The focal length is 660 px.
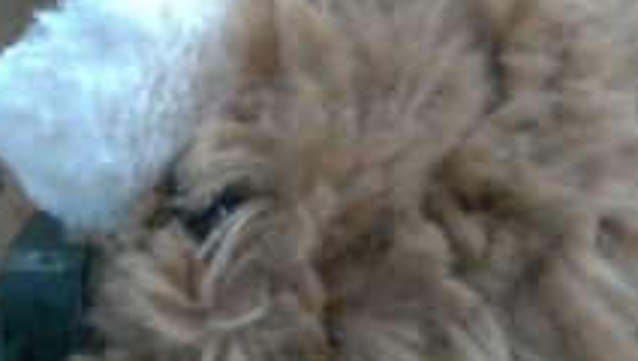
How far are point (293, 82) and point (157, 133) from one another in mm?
16

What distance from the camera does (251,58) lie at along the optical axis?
0.068 metres

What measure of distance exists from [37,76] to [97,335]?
30 millimetres

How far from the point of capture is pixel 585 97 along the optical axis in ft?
0.219

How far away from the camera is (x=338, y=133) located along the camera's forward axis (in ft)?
0.216

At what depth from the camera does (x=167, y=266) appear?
0.067 m

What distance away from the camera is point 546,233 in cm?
6.6

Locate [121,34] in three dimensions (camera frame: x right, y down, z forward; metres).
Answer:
(-0.021, -0.015, 0.067)

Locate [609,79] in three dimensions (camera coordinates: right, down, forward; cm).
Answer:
(2.9, -1.0, 6.8)

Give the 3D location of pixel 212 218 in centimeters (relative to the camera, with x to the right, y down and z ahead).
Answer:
(-1.1, 0.4, 6.8)

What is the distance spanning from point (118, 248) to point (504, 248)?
0.041m

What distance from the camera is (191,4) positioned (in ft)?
0.222

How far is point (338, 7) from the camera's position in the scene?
2.67 inches

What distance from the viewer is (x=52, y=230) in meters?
0.078

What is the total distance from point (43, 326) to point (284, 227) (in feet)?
0.103

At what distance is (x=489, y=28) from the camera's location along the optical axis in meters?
0.068
